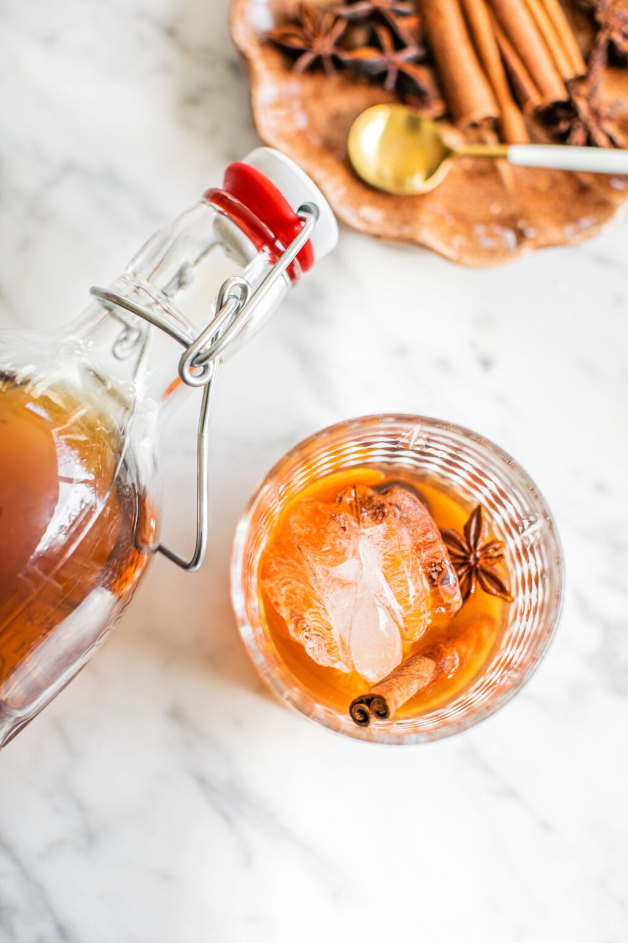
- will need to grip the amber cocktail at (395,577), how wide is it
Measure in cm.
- about 8.7 centimetres
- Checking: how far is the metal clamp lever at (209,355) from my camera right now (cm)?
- about 26.2 centimetres
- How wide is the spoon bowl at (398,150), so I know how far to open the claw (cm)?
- about 2.6 centimetres
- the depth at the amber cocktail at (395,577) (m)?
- about 0.304 metres
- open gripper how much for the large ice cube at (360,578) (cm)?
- about 4.7 centimetres
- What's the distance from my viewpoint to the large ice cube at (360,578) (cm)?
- about 30.5 centimetres
